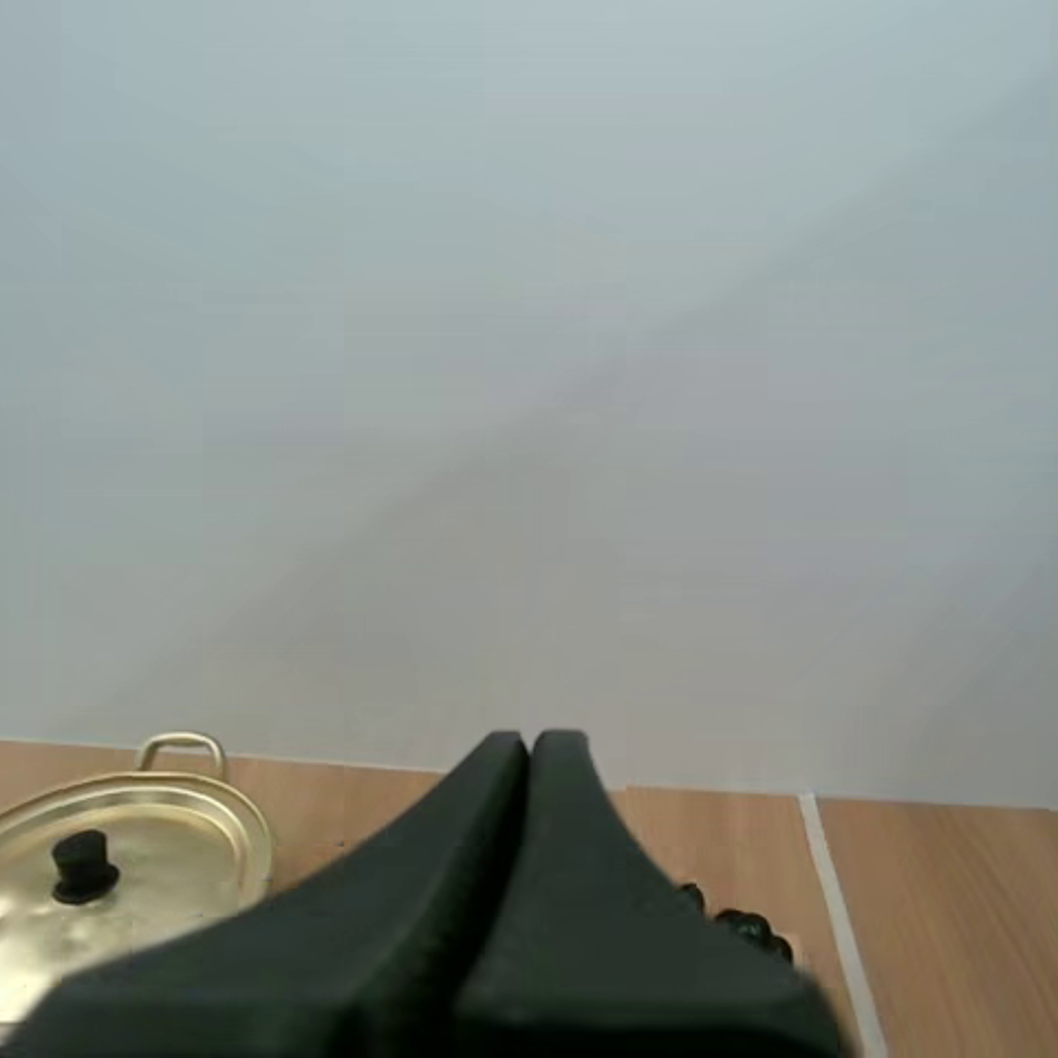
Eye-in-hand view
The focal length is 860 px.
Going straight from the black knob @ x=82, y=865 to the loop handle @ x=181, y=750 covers 9.1 inches.
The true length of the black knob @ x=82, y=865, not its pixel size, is 1.3 inches.
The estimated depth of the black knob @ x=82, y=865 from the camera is 15.8 inches.
